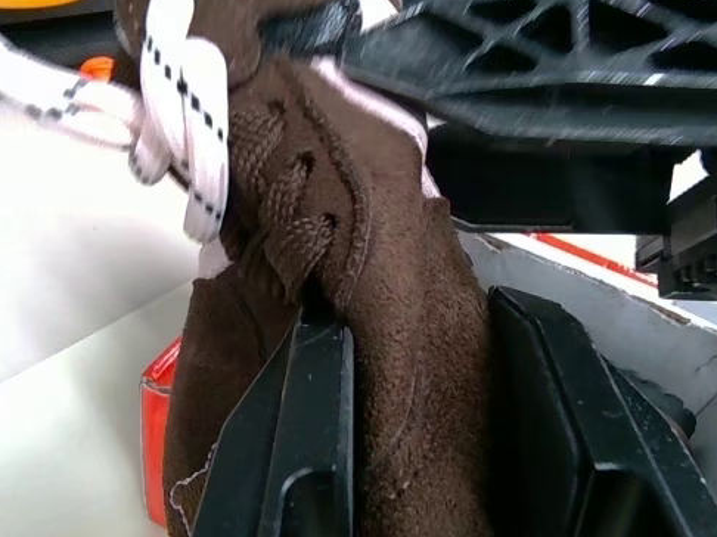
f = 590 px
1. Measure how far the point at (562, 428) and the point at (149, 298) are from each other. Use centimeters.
My estimate is 26.8 centimeters.
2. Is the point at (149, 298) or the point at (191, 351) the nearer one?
Should be the point at (191, 351).
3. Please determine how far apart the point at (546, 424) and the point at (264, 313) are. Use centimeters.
I get 4.4 centimeters.
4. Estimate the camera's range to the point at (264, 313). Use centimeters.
That's 9.0 centimeters.
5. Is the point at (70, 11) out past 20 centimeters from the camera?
Yes
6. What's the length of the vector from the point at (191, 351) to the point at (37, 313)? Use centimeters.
Roughly 20.8 centimeters.
